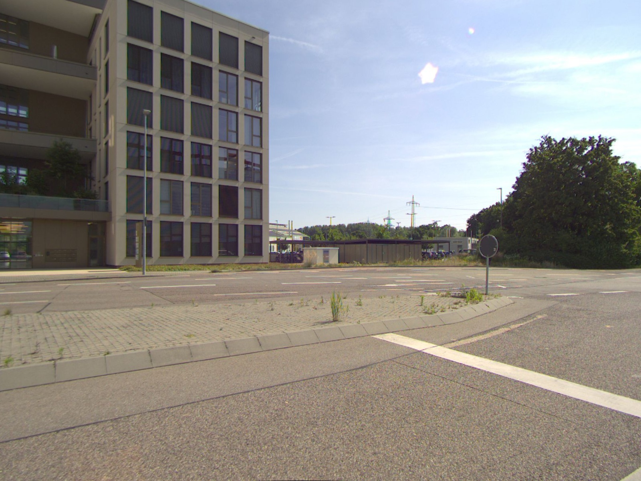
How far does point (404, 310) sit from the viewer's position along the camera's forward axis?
24.5 ft

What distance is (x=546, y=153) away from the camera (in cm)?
4959

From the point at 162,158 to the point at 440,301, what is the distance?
3112 centimetres

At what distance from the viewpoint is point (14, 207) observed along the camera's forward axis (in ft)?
92.9

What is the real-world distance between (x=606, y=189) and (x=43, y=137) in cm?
6171

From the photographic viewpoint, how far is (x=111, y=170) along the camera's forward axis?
31.4 m

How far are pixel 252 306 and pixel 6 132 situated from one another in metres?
39.9

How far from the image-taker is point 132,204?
32.1 meters

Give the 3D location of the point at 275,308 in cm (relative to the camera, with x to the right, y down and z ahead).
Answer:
(-89, 127, 763)

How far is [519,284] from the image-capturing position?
1589 cm

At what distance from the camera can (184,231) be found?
34.7m

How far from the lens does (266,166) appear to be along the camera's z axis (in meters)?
40.2

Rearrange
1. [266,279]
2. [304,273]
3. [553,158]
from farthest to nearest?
[553,158], [304,273], [266,279]

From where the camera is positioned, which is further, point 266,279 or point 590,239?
point 590,239

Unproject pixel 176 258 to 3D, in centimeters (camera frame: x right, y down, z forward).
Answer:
(-1275, 155, 3419)

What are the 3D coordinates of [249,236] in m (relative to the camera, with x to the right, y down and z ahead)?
(-7.10, -0.39, 39.08)

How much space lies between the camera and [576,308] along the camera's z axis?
9538 mm

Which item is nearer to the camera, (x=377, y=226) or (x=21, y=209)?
(x=21, y=209)

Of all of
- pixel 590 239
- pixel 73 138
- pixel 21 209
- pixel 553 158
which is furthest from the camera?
pixel 553 158

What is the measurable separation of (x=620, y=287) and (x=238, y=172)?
102 ft

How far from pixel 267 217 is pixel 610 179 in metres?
37.2

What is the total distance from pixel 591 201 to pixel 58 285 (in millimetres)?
50198

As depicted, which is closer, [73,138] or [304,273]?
[304,273]
